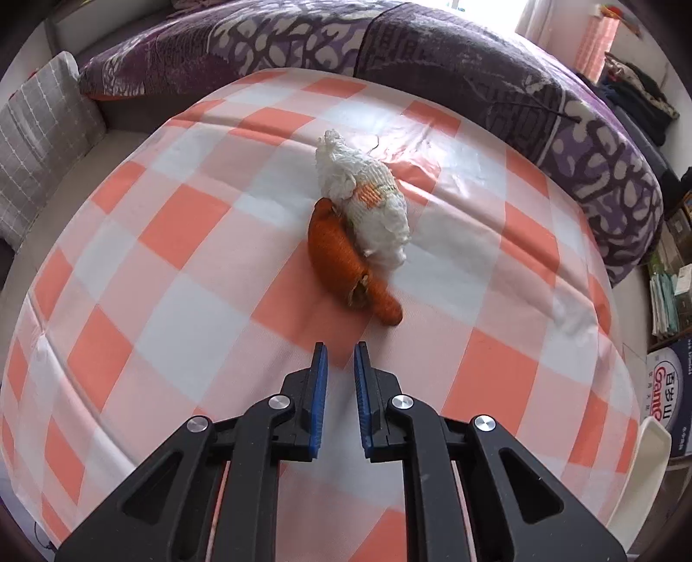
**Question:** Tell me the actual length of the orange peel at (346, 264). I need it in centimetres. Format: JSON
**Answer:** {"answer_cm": 6.3}

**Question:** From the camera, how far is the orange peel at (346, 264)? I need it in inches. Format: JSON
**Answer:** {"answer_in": 5.0}

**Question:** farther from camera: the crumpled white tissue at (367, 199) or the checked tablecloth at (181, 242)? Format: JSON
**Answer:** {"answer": "checked tablecloth"}

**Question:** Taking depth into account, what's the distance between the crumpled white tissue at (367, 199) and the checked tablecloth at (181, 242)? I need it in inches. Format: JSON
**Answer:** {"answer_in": 4.7}

